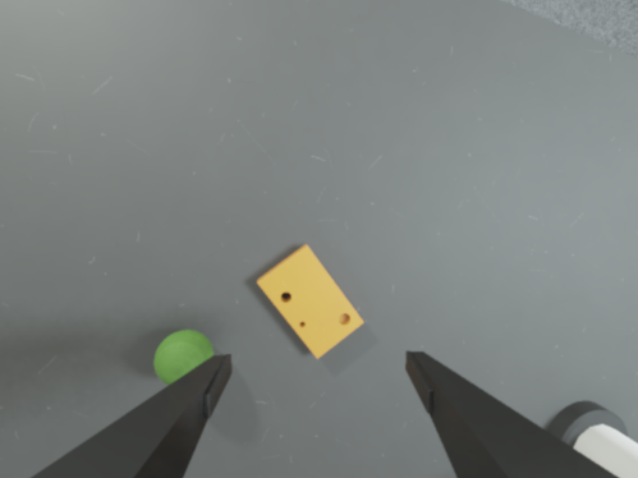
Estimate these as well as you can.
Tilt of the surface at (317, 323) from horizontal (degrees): 0 degrees
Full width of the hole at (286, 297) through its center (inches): 0.4 inches
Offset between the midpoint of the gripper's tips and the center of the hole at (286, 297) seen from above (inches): 0.6 inches
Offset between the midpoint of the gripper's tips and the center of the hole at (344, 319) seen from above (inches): 1.6 inches
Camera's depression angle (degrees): 81 degrees
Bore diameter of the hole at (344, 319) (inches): 0.4 inches
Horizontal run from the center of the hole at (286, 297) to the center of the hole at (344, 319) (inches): 2.2 inches
